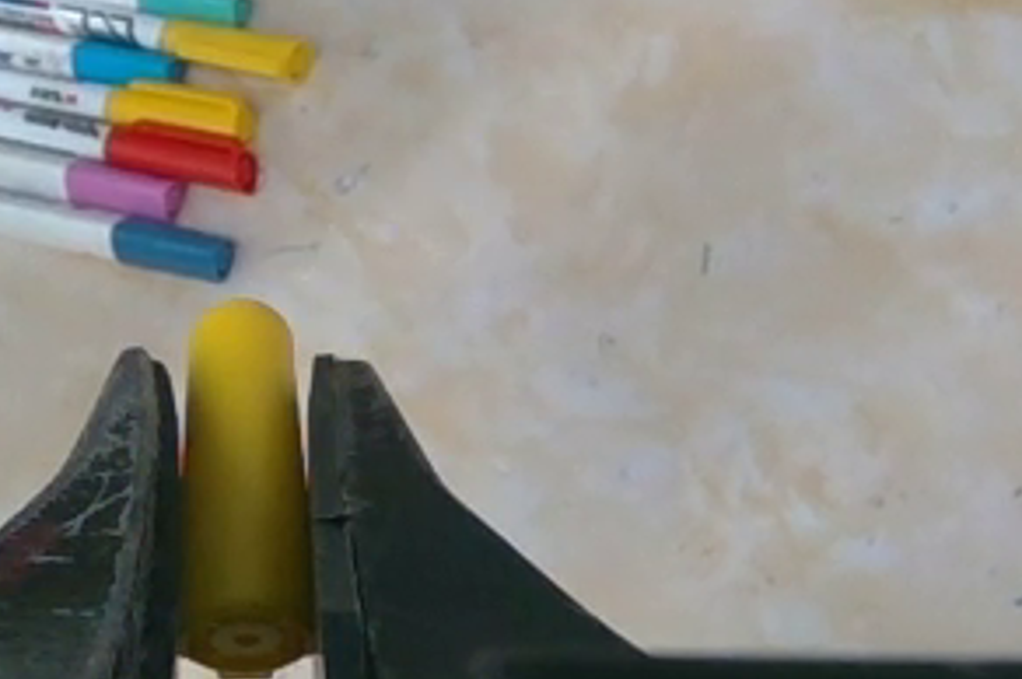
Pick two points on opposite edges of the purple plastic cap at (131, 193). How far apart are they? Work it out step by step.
Real size: about 3.3 cm
Edges: (68, 181), (185, 204)
Size in pixels = sqrt((185 - 68)^2 + (204 - 181)^2) = 119 px
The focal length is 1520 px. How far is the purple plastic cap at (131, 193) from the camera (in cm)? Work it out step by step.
Distance from the camera = focal length * real size / size in pixels = 1520 * 3.3 / 119 = 42.2 cm
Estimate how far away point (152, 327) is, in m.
0.39
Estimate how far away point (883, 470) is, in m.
0.33
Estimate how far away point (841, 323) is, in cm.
34.1
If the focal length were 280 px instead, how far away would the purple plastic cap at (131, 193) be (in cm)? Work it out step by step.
Distance from the camera = focal length * real size / size in pixels = 280 * 3.3 / 119 = 7.8 cm
